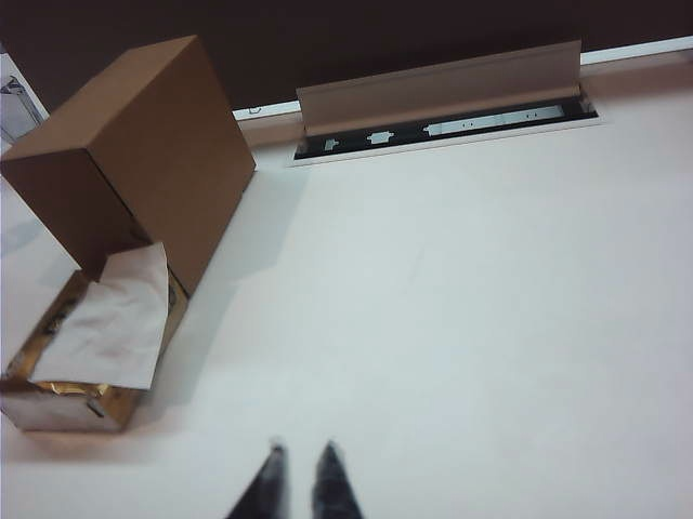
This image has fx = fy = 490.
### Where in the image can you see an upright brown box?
column 134, row 150

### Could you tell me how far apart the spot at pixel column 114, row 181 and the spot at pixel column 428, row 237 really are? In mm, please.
283 millimeters

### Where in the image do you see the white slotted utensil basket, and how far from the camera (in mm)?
Not visible

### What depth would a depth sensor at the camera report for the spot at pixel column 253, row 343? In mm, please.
427 millimeters

